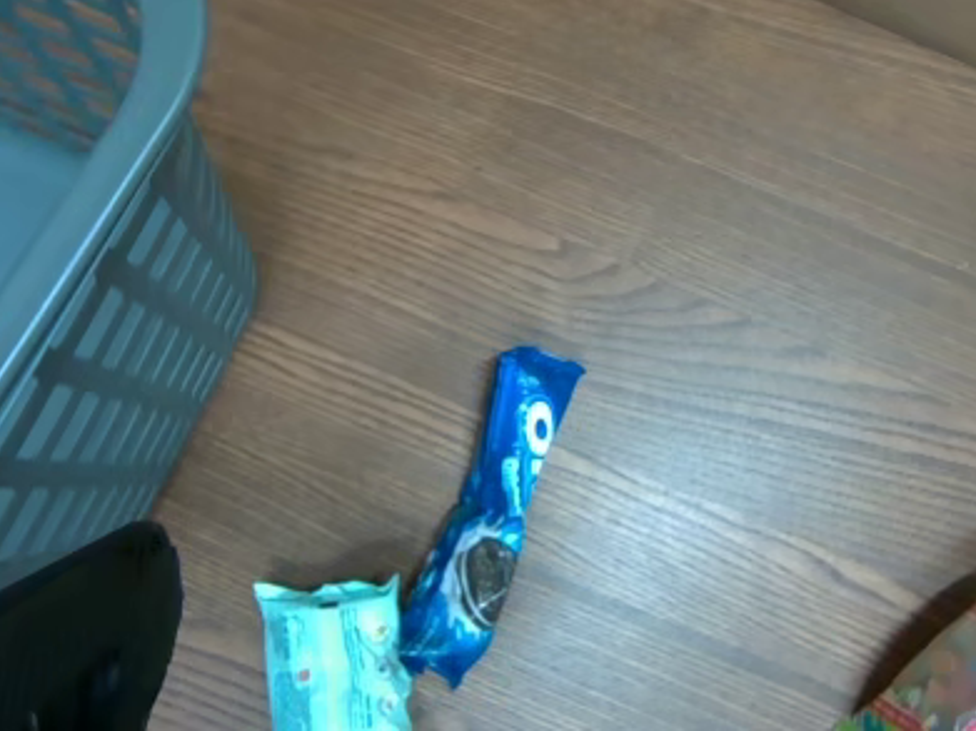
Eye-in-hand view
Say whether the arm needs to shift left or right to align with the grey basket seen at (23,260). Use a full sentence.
Relative to my fingers, the grey basket is on my left.
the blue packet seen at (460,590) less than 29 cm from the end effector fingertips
Nope
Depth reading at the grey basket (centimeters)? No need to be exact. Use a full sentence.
From the viewpoint of this photo, the grey basket is 22 cm away.
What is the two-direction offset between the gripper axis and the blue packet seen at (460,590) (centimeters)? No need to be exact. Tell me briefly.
Move 7 cm to the left and 27 cm down.
